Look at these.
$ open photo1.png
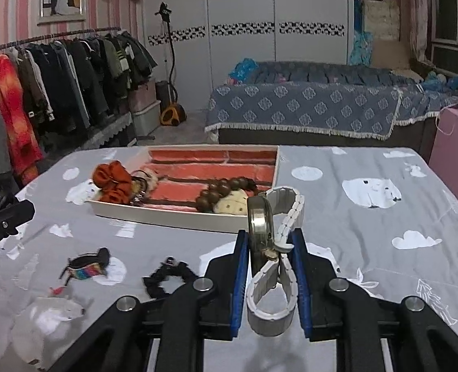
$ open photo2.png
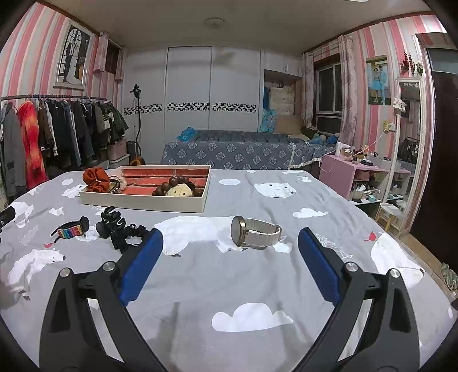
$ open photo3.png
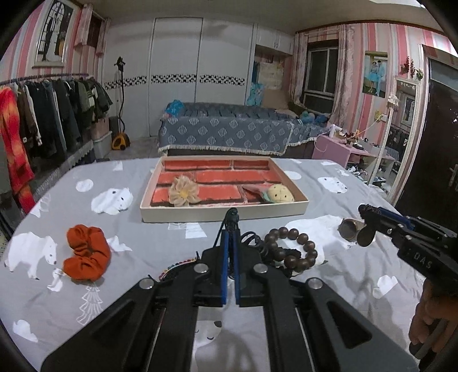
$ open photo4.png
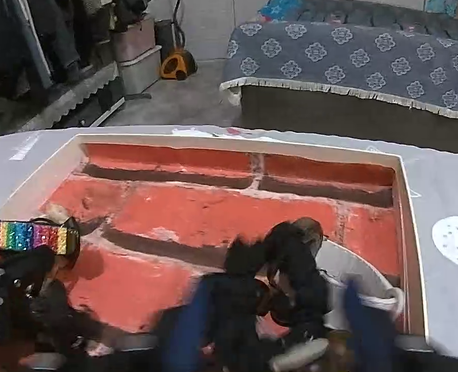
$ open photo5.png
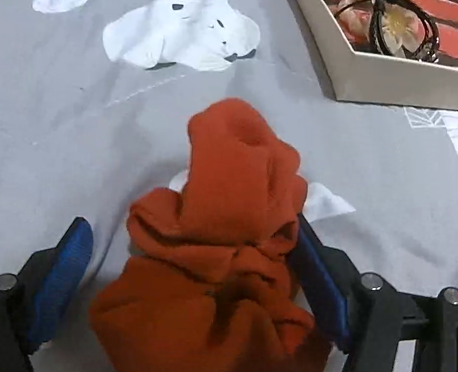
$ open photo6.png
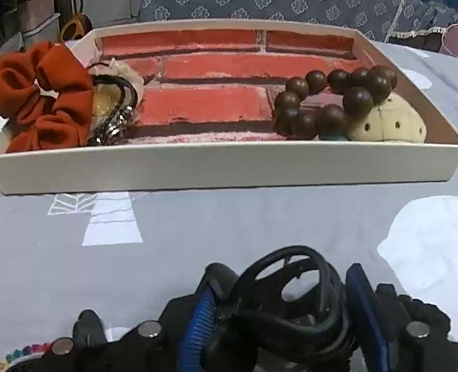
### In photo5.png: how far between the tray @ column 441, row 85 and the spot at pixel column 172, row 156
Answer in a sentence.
As the crow flies, the tray @ column 441, row 85 to the spot at pixel column 172, row 156 is 6.5 inches.

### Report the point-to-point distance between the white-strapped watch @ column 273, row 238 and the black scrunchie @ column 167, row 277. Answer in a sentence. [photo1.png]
The white-strapped watch @ column 273, row 238 and the black scrunchie @ column 167, row 277 sit about 9.4 inches from each other.

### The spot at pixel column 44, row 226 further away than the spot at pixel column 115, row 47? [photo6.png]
No

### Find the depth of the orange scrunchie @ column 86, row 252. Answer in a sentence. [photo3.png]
Seen from the camera, the orange scrunchie @ column 86, row 252 lies at a depth of 7.3 inches.

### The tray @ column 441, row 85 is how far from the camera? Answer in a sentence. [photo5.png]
The distance between the lens and the tray @ column 441, row 85 is 6.1 inches.

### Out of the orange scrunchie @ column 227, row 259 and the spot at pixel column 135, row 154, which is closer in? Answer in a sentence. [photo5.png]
Checking the orange scrunchie @ column 227, row 259 against the spot at pixel column 135, row 154, the one with less depth is the orange scrunchie @ column 227, row 259.

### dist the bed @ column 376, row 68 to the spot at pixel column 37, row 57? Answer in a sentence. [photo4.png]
The Euclidean distance from the bed @ column 376, row 68 to the spot at pixel column 37, row 57 measures 64.8 inches.

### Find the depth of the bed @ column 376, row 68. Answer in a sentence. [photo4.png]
The z-distance from the camera to the bed @ column 376, row 68 is 44.3 inches.

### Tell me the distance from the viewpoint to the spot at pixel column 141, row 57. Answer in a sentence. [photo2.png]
The camera is separated from the spot at pixel column 141, row 57 by 107.1 inches.

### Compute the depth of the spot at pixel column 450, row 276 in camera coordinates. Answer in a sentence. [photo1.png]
The z-distance from the camera to the spot at pixel column 450, row 276 is 8.4 inches.

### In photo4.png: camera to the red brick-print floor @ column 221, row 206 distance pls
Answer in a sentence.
The z-distance from the camera to the red brick-print floor @ column 221, row 206 is 9.9 inches.

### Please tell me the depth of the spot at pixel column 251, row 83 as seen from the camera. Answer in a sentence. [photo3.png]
The depth at the spot at pixel column 251, row 83 is 125.7 inches.

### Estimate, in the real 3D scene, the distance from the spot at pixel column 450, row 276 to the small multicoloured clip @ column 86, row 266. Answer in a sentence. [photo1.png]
Taking depth into account, the spot at pixel column 450, row 276 and the small multicoloured clip @ column 86, row 266 are 19.4 inches apart.

